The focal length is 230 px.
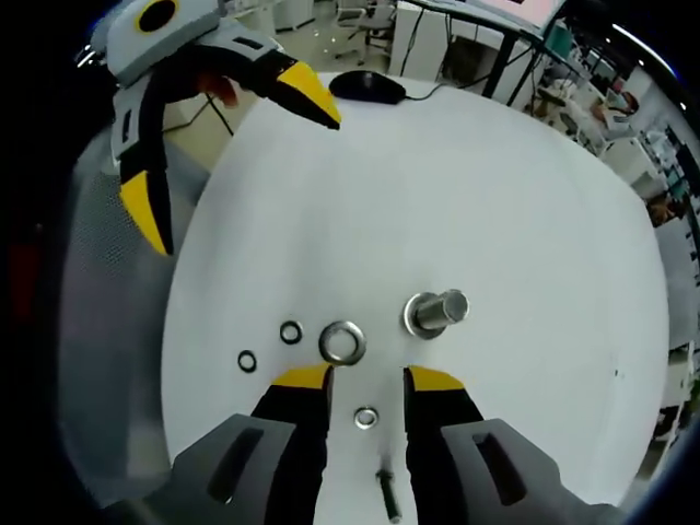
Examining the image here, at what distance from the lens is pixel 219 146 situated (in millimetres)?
1207

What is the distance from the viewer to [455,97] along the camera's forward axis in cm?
28.5

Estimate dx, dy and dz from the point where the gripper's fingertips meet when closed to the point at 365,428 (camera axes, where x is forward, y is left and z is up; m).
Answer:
(0.022, -0.002, -0.062)

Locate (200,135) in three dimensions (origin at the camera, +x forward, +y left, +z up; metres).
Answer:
(1.260, 1.214, 1.018)

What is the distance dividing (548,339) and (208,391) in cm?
32.8

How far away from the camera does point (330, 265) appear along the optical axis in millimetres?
189

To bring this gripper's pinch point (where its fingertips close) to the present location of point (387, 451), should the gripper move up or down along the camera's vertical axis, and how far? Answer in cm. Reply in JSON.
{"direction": "down", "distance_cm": 8.5}

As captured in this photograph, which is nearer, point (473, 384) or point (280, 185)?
point (473, 384)

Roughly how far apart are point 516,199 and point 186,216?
386 mm

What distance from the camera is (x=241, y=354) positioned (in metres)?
0.163

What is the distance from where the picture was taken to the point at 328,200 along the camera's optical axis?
0.686 ft

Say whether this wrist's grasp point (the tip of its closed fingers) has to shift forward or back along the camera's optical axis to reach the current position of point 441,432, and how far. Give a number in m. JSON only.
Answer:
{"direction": "back", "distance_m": 0.073}

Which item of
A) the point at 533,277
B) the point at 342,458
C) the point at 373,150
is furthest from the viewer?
the point at 373,150

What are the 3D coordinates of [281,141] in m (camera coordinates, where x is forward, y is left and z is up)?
(0.237, 0.091, 0.150)

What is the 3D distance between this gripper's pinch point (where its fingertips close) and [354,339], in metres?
0.046

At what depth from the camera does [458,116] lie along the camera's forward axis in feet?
0.870

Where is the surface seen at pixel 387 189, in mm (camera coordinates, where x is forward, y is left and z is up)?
(215, -28, 75)

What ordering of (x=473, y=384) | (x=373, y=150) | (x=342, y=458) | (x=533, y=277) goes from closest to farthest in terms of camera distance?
1. (x=342, y=458)
2. (x=473, y=384)
3. (x=533, y=277)
4. (x=373, y=150)

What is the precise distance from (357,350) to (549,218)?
0.277 m

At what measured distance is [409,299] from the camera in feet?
0.596

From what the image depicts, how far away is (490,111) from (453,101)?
72mm

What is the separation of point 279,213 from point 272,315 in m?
0.094

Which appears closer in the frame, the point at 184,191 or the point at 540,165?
the point at 184,191

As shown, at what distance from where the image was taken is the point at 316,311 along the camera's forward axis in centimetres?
17.7

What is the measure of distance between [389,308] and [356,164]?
149 mm

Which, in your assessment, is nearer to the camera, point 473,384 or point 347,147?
point 473,384

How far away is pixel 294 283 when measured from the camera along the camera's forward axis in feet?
0.602
